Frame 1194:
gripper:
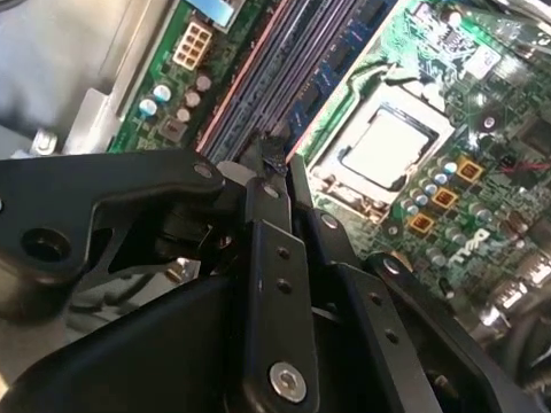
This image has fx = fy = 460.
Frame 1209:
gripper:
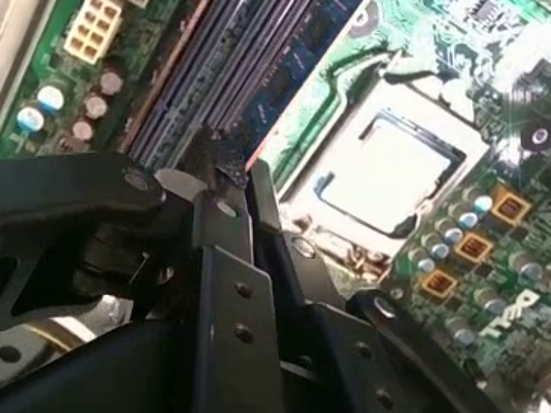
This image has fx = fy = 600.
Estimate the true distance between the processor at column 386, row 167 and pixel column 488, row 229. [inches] 1.9
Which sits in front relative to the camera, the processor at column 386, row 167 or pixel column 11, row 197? pixel column 11, row 197
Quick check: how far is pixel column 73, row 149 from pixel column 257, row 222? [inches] 3.3
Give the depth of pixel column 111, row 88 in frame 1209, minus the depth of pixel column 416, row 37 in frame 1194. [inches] -1.3
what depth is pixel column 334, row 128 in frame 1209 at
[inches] 7.7
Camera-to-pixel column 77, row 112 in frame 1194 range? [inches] 8.6
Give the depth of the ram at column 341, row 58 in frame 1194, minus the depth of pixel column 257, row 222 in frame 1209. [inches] 1.0
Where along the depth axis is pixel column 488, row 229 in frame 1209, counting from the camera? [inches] 8.8
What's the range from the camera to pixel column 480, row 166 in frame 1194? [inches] 9.2
